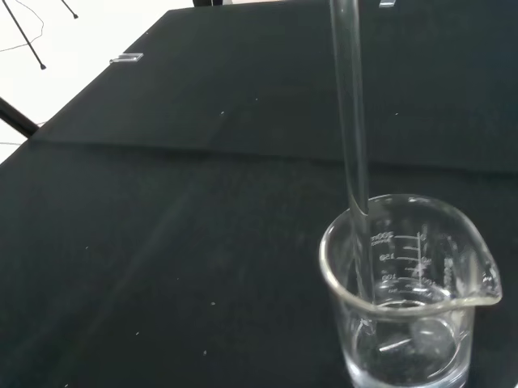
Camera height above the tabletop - 264 mm
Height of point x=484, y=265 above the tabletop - 89 mm
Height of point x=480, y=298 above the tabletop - 90 mm
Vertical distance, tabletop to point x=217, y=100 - 0 mm
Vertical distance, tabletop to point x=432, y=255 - 63 mm
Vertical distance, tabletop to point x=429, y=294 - 34 mm
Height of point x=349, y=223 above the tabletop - 89 mm
